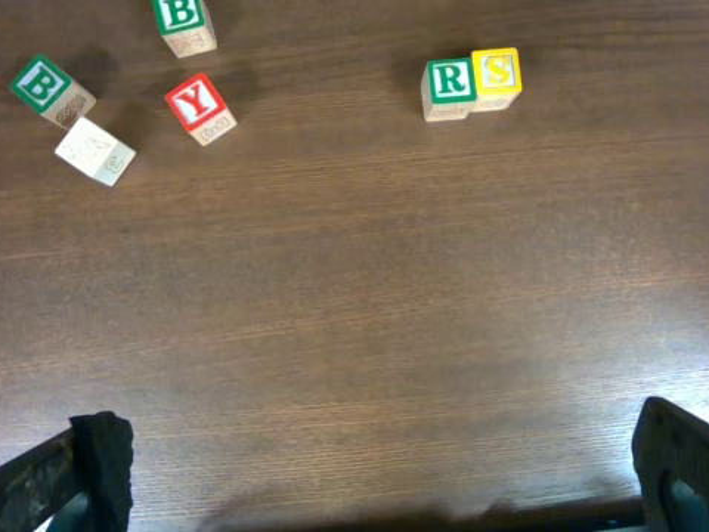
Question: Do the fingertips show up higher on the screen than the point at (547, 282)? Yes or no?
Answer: No

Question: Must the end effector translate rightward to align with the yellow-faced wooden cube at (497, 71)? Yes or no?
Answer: Yes

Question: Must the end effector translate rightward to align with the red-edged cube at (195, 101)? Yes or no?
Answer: No

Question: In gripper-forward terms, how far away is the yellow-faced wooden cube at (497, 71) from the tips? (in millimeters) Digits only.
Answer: 267

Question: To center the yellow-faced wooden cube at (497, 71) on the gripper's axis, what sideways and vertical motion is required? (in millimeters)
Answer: right by 84, up by 49

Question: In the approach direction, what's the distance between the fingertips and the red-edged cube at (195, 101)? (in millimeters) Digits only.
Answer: 252

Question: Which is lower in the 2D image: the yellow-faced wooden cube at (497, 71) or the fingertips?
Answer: The fingertips

